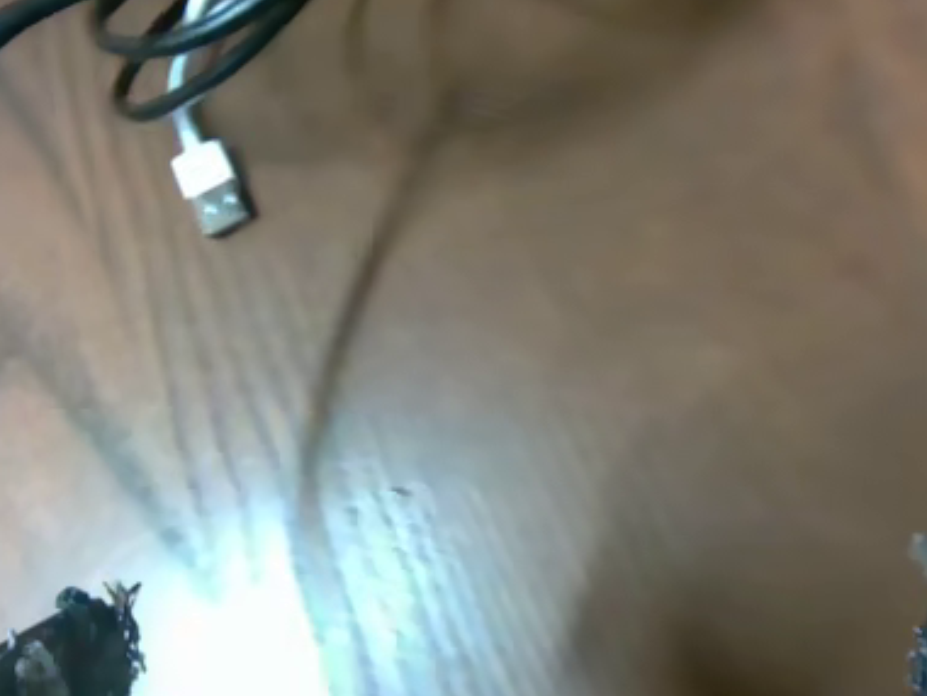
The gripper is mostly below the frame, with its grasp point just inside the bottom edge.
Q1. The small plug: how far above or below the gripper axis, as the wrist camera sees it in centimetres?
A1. up 3.5

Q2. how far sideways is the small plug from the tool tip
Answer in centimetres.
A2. left 8.4

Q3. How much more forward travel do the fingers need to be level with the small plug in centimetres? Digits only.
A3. 14.7

